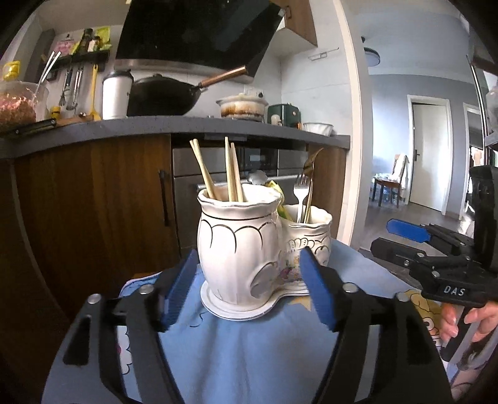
Q: How wide is the white ceramic cup at (x=237, y=235) where the fingers would close on it? Report lengths in cm.
A: 8.2 centimeters
Q: Compare the depth of the pale wooden chopstick at (x=236, y=174) and the white ceramic cup at (x=237, y=235). Which is farther?
A: the pale wooden chopstick
Q: dist the black wok at (x=158, y=94) to the pale wooden chopstick at (x=236, y=174)? Report lengths in cm.
A: 54.5 centimeters
